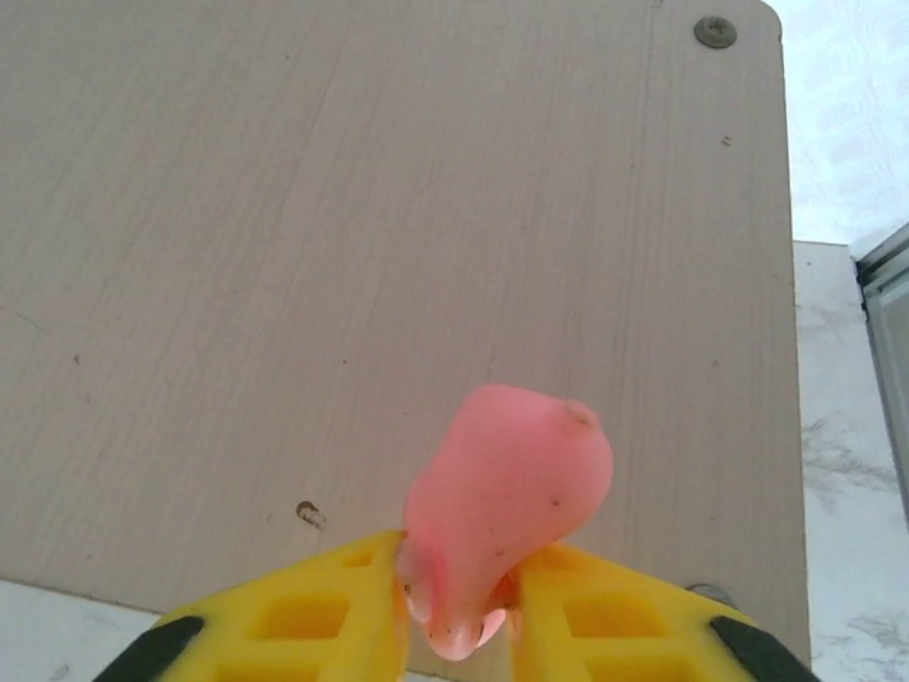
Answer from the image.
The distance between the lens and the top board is 5.4 in.
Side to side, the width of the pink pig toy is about 0.9 in.
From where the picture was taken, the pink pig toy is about 3.3 in away.
